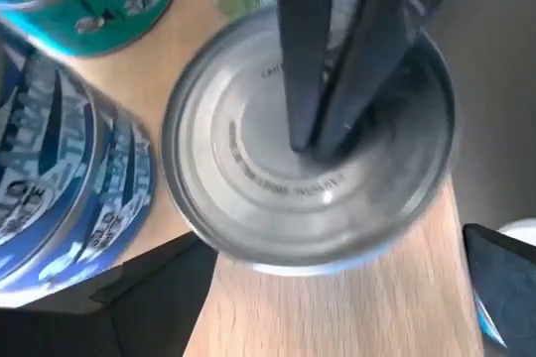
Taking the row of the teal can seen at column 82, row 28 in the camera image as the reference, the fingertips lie below it.
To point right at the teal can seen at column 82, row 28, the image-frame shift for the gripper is up.
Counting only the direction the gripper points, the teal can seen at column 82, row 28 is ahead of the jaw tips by 58 mm.
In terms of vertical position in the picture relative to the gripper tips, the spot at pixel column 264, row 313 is further down.
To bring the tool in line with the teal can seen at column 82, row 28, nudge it left.
